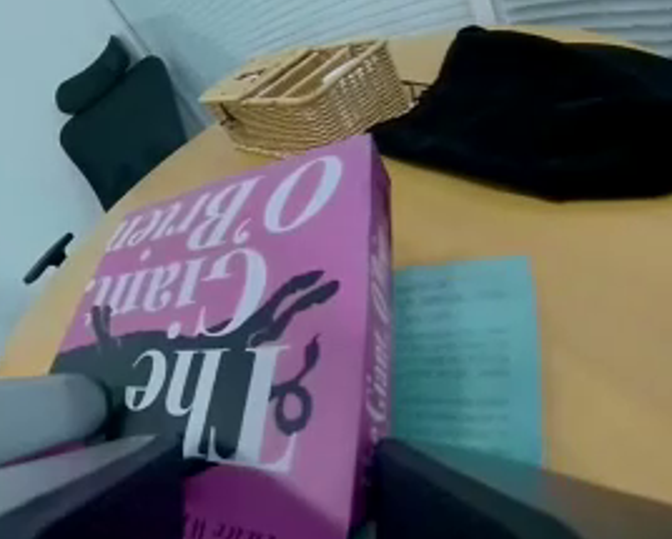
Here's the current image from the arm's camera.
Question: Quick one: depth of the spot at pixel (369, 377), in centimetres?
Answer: 10.5

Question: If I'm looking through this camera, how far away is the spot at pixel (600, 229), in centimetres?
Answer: 21.5

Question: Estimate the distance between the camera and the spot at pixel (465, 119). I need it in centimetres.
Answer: 32.0

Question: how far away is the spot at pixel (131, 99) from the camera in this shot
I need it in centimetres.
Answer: 106.0

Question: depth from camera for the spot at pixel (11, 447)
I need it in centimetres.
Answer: 8.4

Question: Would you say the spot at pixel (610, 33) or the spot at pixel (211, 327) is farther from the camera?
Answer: spot at pixel (610, 33)

